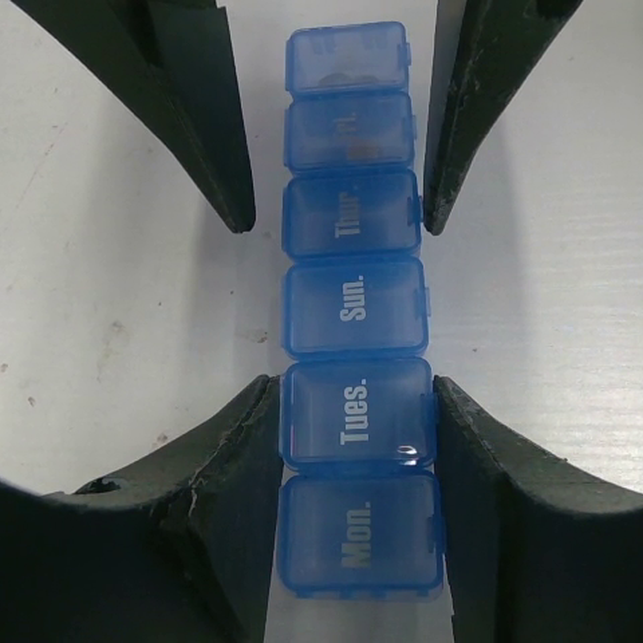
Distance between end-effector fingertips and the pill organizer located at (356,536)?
4.1 centimetres
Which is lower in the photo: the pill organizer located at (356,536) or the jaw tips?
the pill organizer located at (356,536)
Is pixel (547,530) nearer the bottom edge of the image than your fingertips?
yes
